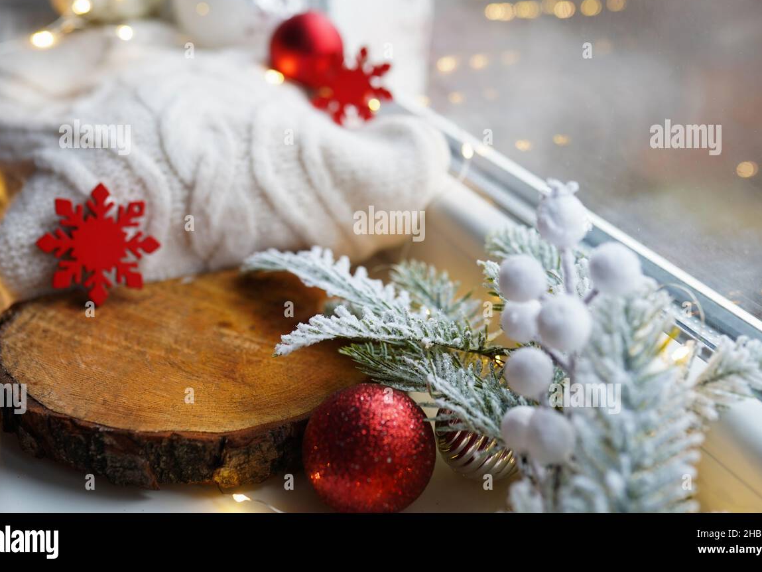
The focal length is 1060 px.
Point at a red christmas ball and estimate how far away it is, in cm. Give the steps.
Pixel: (368, 450)
Opposite edges: (302, 443), (433, 456)
Span in the image = √((433 - 302)² + (456 - 443)²) = 132 px
Actual span ≈ 5.8 cm
Depth = focal length × actual span / span in the image = 1060 × 5.8 / 132 = 46.6 cm
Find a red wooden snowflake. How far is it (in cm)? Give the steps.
Pixel: (97, 244)
Opposite edges: (45, 252), (148, 235)
Span in the image = √((148 - 45)² + (252 - 235)²) = 104 px
Actual span ≈ 5.7 cm
Depth = focal length × actual span / span in the image = 1060 × 5.7 / 104 = 58.1 cm
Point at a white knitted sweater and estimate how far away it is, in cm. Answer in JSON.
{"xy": [191, 156], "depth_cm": 58.6}
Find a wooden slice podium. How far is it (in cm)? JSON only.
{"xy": [168, 379], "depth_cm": 52.0}
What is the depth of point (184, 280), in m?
0.61
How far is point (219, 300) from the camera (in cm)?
59.1
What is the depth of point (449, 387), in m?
0.47
